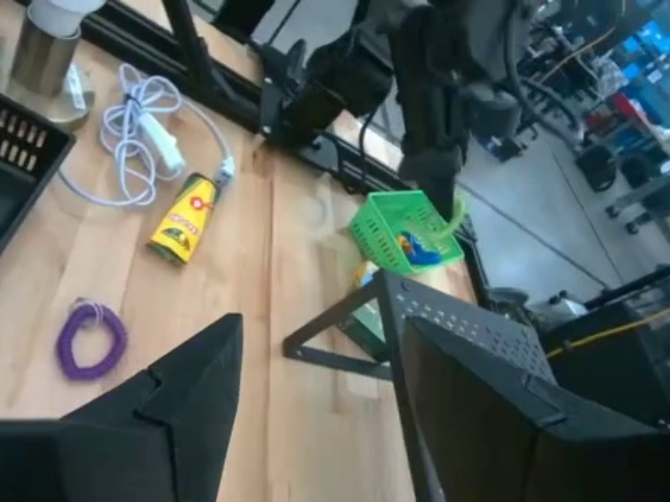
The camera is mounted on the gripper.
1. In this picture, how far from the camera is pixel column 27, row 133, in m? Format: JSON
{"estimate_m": 0.31}
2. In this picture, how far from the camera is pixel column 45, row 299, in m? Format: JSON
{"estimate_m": 0.30}
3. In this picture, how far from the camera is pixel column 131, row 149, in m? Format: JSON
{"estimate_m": 0.41}
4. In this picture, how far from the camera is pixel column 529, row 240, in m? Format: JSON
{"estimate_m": 3.91}
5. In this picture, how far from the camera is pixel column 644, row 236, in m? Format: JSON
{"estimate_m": 5.04}
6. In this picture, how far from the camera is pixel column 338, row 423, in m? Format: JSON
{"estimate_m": 0.42}
